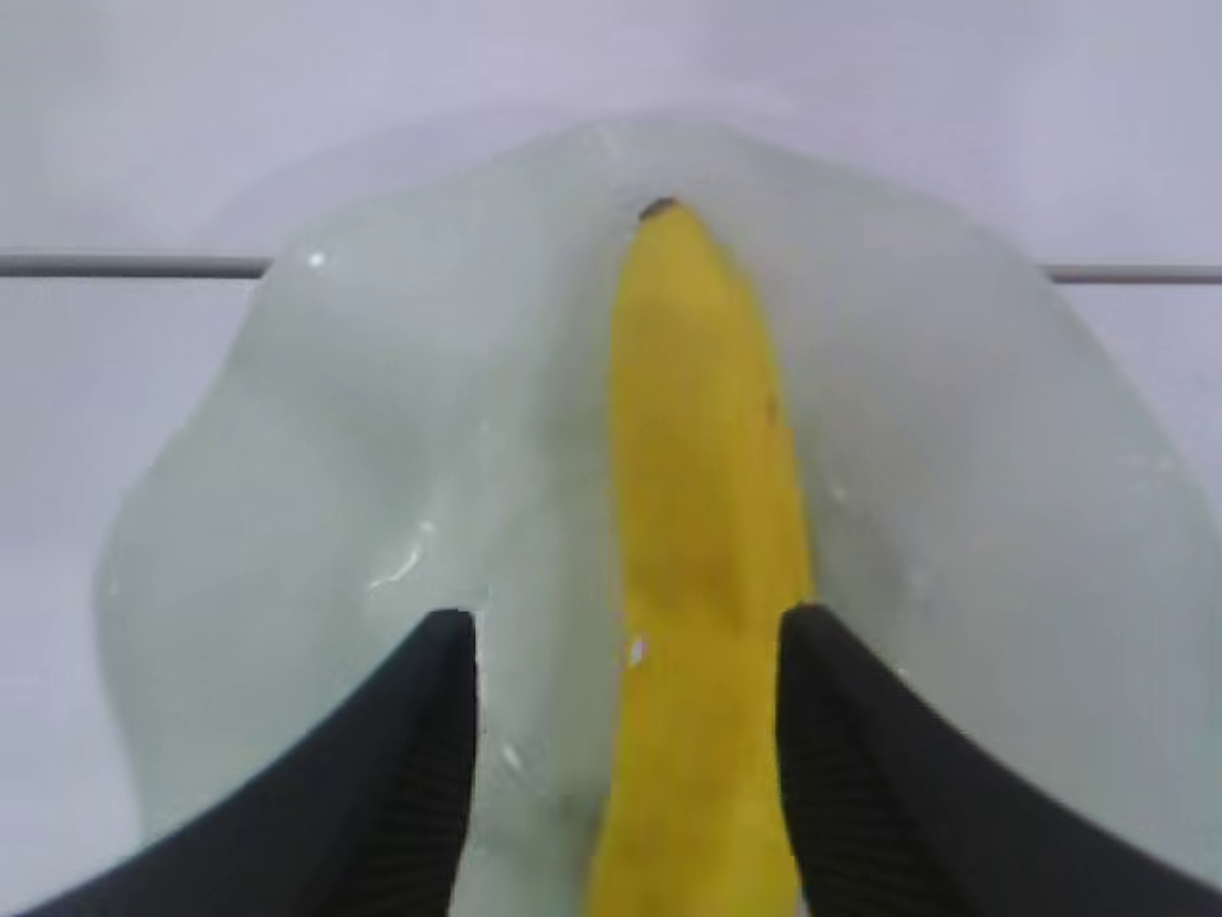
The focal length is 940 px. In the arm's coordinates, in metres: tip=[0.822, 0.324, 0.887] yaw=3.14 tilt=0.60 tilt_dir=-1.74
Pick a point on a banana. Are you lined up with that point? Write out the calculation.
Banana: pixel (705, 575)
Spot straight below the gripper: (575, 659)
Offset right in the image ≈ 0.023 m
Offset up in the image ≈ 0.017 m
Image right, in the arm's axes = (cos(yaw), sin(yaw)) = (cos(3.14), sin(3.14)) = (-1.000, 0.002)
Image up, in the arm's axes = (-sin(yaw), cos(yaw)) = (-0.002, -1.000)
Move = offset right × image right + offset up × image up = 0.023 × (-1.000, 0.002) + 0.017 × (-0.002, -1.000) = (-0.023, -0.017) m
Target = tip + move = (0.822, 0.324) + (-0.023, -0.017) = (0.799, 0.307) m
Distance to move = √((-0.023)² + (-0.017)²) = 0.029 m
Lined up (within 0.02 m)? 0.029 ≥ 0.02, so no
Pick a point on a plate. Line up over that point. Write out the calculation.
Plate: pixel (308, 575)
Spot straight below the gripper: (575, 659)
Offset right in the image ≈ -0.062 m
Offset up in the image ≈ 0.019 m
Image right, in the arm's axes = (cos(yaw), sin(yaw)) = (cos(3.14), sin(3.14)) = (-1.000, 0.002)
Image up, in the arm's axes = (-sin(yaw), cos(yaw)) = (-0.002, -1.000)
Move = offset right × image right + offset up × image up = -0.062 × (-1.000, 0.002) + 0.019 × (-0.002, -1.000) = (0.062, -0.019) m
Target = tip + move = (0.822, 0.324) + (0.062, -0.019) = (0.884, 0.305) m
Distance to move = √(0.062² + (-0.019)²) = 0.065 m
Lined up already (within 0.02 m)? 0.065 ≥ 0.02, so no
